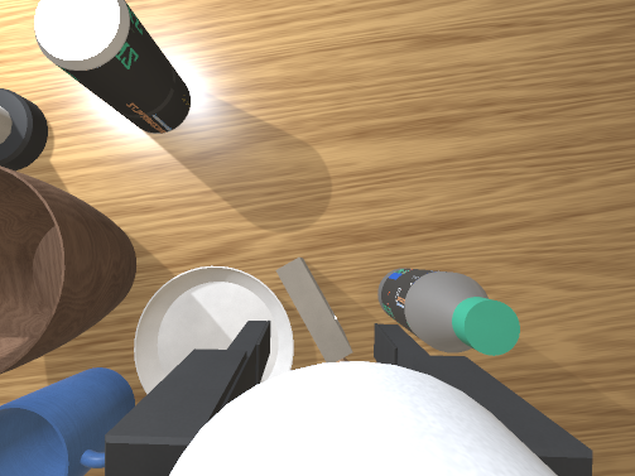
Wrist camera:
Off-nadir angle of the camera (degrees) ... 5
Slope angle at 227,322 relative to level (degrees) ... 0
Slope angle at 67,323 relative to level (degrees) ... 85
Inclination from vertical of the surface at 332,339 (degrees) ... 90
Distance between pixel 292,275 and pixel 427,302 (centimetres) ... 10.6
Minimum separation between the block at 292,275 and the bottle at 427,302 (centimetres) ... 4.8
